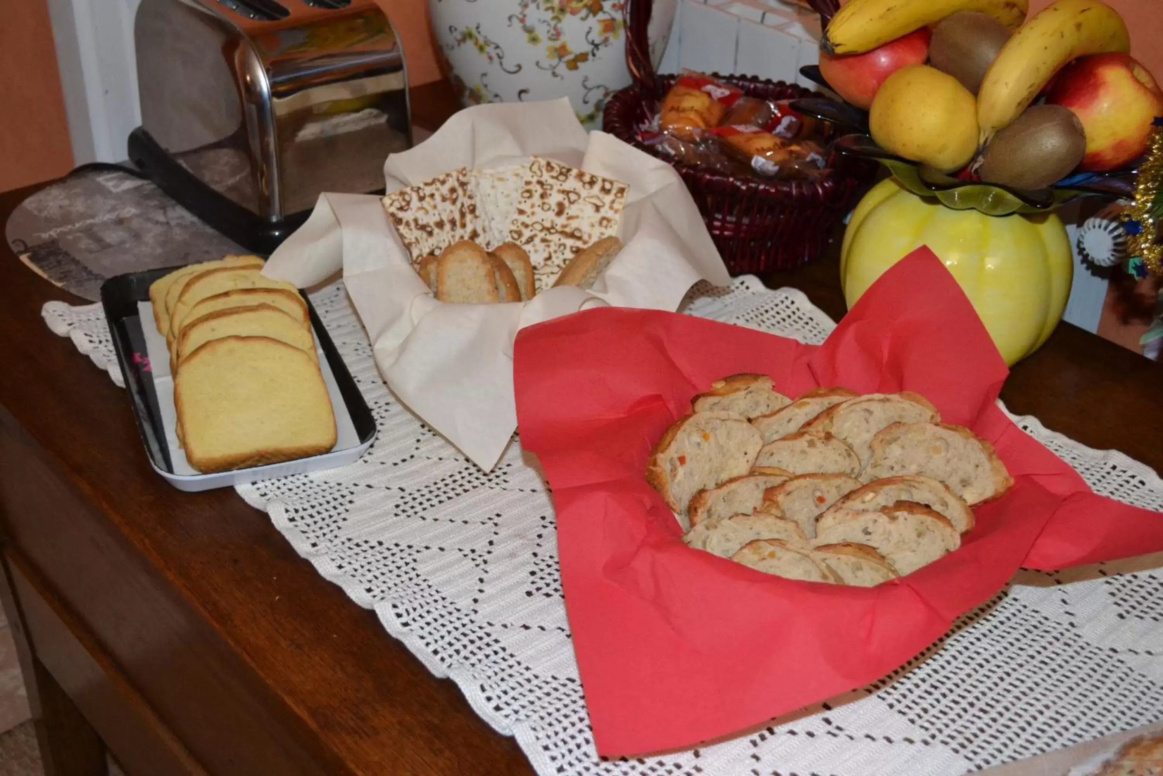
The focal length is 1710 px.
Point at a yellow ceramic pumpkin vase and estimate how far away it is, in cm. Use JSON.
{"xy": [972, 255], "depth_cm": 118.9}
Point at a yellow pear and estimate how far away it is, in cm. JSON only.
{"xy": [926, 118], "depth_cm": 111.9}
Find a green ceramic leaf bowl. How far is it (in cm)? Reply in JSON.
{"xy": [957, 186], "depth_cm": 115.5}
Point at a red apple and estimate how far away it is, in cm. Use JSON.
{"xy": [873, 66], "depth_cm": 118.8}
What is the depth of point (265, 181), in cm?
135.2
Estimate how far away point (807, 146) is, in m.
1.362
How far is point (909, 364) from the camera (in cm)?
110.1
